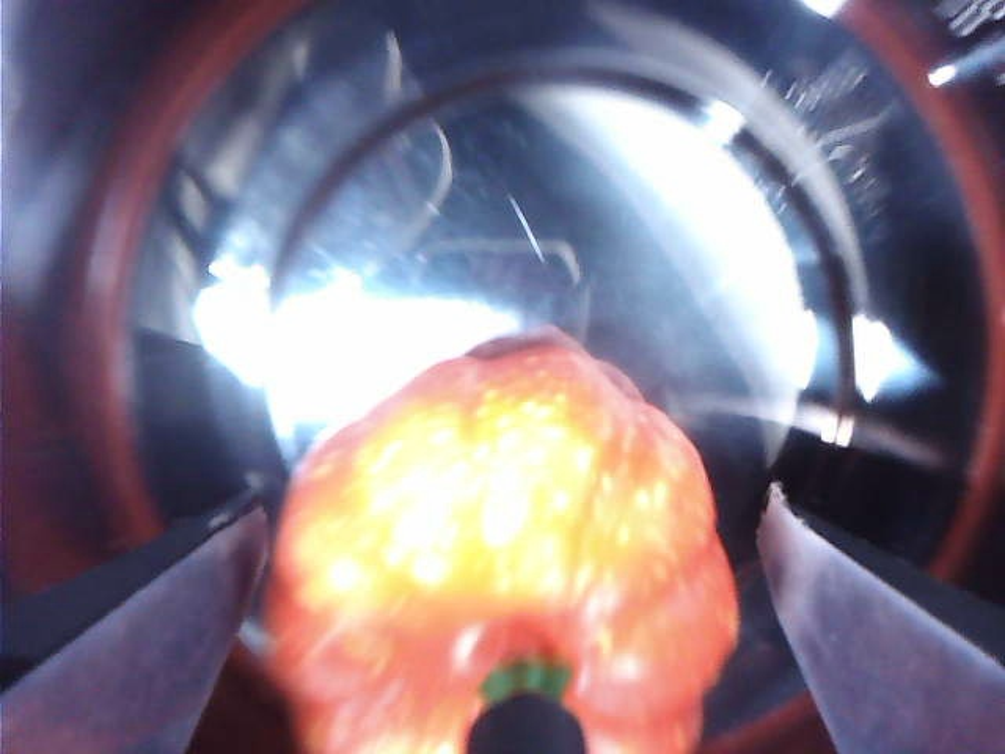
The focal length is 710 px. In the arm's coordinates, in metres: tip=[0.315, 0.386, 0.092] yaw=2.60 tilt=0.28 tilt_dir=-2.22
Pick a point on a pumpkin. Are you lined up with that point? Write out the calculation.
Pumpkin: pixel (503, 536)
Going straight down, the gripper lands at: (514, 511)
Error right in the image ≈ -0.003 m
Error up in the image ≈ 0.007 m, ignoring height (the point only appears below the landing spot because of the viewpoint)
Image right, in the arm's axes = (cos(yaw), sin(yaw)) = (cos(2.60), sin(2.60)) = (-0.857, 0.516)
Image up, in the arm's axes = (-sin(yaw), cos(yaw)) = (-0.516, -0.857)
Move = error right × image right + error up × image up = -0.003 × (-0.857, 0.516) + 0.007 × (-0.516, -0.857) = (-0.001, -0.008) m
Goal = tip + move = (0.315, 0.386) + (-0.001, -0.008) = (0.314, 0.378) m
Distance to move = √((-0.001)² + (-0.008)²) = 0.008 m
Lined up (within 0.02 m)? 0.008 < 0.02, so yes
